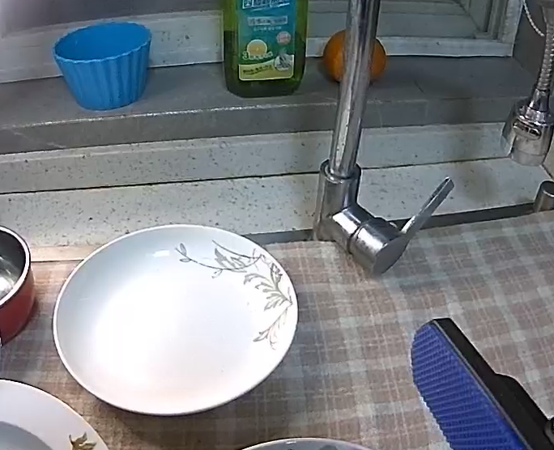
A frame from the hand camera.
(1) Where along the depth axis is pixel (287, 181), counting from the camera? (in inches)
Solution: ~22 inches.
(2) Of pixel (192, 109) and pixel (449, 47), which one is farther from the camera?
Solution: Pixel (449, 47).
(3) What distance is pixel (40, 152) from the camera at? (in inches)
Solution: ~20 inches.
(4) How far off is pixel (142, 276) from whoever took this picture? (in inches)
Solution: ~16 inches.
